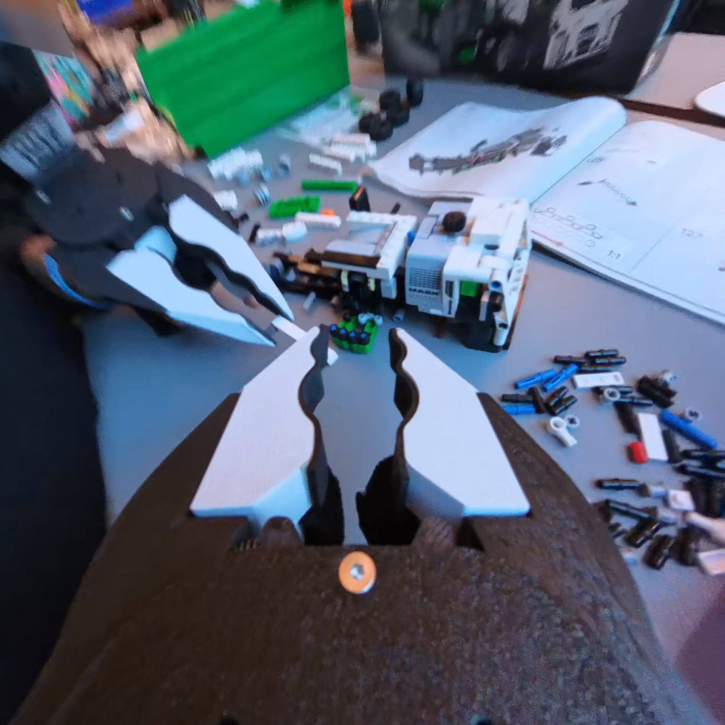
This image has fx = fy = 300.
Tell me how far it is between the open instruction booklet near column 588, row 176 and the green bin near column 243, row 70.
0.455 m
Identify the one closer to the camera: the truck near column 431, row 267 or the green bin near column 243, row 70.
the truck
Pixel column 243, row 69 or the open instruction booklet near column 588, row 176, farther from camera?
pixel column 243, row 69
